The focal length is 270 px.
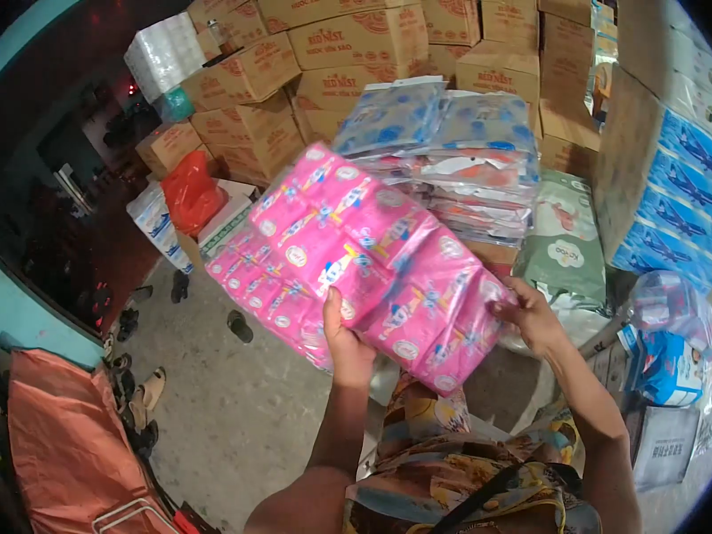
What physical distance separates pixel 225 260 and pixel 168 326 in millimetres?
1299

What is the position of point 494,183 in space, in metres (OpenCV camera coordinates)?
(0.246, -0.148, 0.423)

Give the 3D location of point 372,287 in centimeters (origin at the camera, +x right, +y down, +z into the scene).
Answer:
(2.0, 2.5, 32.5)

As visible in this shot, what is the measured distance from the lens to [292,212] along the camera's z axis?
39.0 centimetres

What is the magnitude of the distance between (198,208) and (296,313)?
920mm

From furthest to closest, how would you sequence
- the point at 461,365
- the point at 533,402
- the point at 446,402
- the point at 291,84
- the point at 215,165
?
1. the point at 215,165
2. the point at 291,84
3. the point at 533,402
4. the point at 446,402
5. the point at 461,365

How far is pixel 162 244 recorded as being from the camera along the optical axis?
1.41 m

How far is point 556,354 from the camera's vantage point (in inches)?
10.81

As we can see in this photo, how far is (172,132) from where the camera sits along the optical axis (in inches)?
45.79

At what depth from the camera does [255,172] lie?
1.30 metres

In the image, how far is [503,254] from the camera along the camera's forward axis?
0.57 meters

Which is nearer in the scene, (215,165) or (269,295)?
(269,295)

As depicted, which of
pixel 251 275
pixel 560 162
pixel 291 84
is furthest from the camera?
pixel 291 84

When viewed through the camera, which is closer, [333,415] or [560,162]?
[333,415]

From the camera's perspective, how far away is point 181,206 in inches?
44.25

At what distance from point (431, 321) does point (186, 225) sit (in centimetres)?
123.8

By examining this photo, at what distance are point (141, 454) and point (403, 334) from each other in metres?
1.64

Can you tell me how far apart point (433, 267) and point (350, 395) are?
205mm

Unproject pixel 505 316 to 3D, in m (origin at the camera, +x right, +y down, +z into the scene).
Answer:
(0.203, 0.067, 0.328)

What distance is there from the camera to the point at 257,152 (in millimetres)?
1157

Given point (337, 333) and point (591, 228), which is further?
point (591, 228)

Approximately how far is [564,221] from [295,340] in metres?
0.74

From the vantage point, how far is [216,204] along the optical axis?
1.14 metres
